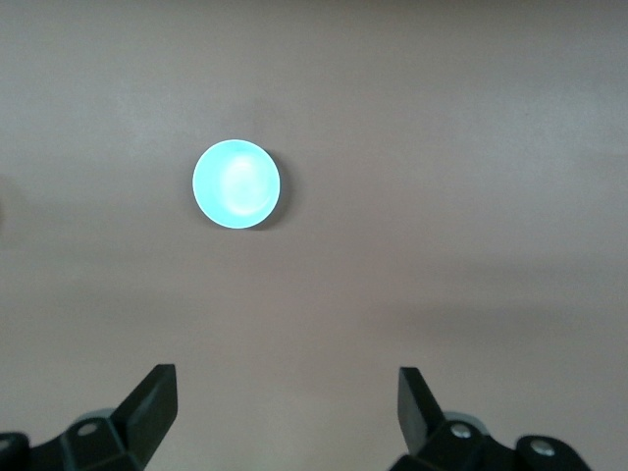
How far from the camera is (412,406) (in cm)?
12.6

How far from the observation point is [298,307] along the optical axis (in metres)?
0.58

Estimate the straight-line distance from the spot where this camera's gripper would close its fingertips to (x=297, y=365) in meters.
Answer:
0.46

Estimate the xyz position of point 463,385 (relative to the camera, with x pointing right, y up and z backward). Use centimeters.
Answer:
(23.1, -23.3, -59.3)

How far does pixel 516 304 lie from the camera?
0.57m

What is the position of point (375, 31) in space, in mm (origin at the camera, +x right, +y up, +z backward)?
(81, 282, -518)

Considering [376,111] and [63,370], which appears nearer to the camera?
[376,111]

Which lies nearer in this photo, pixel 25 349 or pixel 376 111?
pixel 376 111

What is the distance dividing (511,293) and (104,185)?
0.63 meters

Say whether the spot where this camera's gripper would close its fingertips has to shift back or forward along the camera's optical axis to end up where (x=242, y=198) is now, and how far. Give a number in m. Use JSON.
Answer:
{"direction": "forward", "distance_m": 0.389}

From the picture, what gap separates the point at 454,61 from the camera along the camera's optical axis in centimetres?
52.0

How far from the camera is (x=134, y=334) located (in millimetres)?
600

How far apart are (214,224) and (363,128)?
0.26 metres

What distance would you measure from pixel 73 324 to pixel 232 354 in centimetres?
25.9

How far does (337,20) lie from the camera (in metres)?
0.52

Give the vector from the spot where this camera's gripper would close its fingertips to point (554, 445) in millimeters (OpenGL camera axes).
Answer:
(71, 7, 69)

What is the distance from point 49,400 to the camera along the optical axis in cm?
62.3

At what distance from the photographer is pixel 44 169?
22.19 inches

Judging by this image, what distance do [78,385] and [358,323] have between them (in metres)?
0.47

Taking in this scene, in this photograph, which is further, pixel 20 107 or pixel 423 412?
pixel 20 107

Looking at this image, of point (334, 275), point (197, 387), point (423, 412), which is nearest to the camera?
point (423, 412)

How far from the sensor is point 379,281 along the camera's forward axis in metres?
0.57

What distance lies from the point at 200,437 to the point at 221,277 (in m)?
0.28

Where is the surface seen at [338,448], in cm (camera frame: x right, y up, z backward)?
(3.5, -34.8, -61.9)

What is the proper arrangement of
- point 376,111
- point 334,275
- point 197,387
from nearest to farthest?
point 376,111
point 334,275
point 197,387

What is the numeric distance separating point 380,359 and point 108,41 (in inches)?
24.19

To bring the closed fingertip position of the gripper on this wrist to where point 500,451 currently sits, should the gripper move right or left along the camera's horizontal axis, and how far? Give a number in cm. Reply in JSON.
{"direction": "right", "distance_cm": 6.1}
